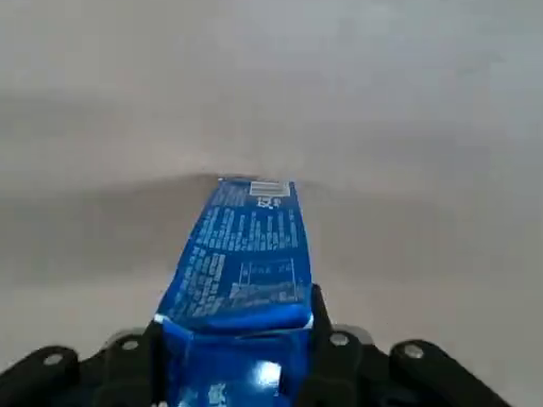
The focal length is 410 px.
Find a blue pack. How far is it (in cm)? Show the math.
Pixel: (234, 310)
Edge pixels: (165, 293), (310, 293)
Apparent size = 310 − 165 = 145 px
Physical size ≈ 4.9 cm
Distance from the camera = focal length × physical size ÷ apparent size = 410 × 4.9 ÷ 145 = 13.9 cm
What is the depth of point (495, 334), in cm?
43.4
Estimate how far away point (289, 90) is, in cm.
32.0
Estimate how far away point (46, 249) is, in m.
0.303
